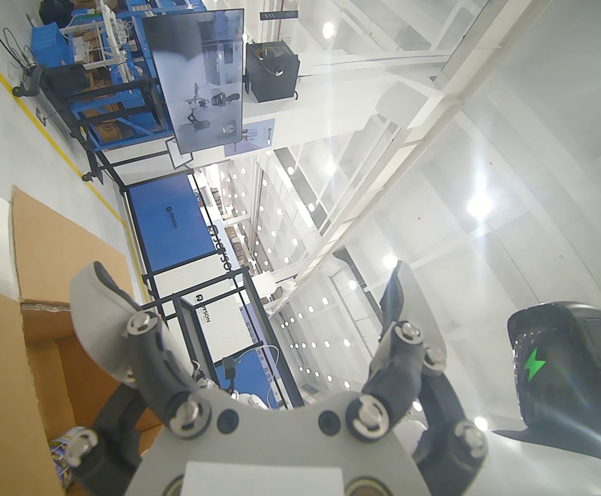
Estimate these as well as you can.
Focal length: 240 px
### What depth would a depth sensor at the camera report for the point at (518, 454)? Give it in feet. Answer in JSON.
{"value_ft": 1.0}

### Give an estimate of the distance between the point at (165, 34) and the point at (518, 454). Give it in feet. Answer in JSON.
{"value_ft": 8.9}

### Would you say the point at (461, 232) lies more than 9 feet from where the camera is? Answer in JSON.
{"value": true}

